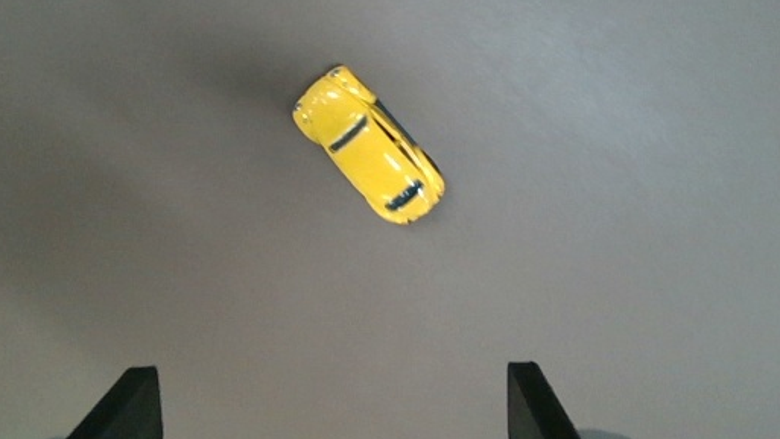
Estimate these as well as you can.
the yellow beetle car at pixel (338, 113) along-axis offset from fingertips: 181 millimeters
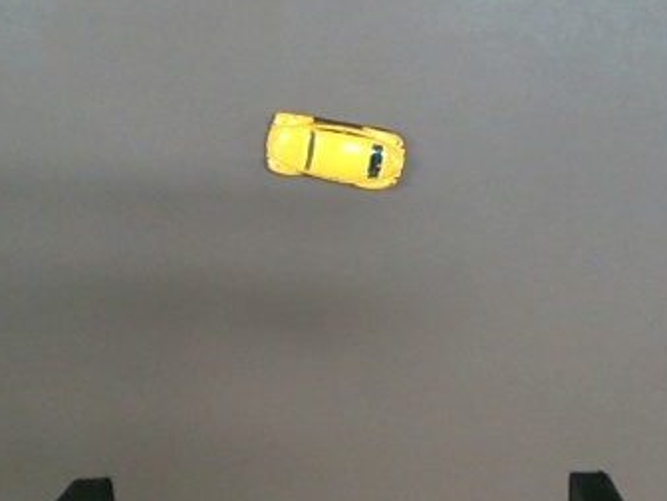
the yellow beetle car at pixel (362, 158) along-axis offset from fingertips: 418 millimeters
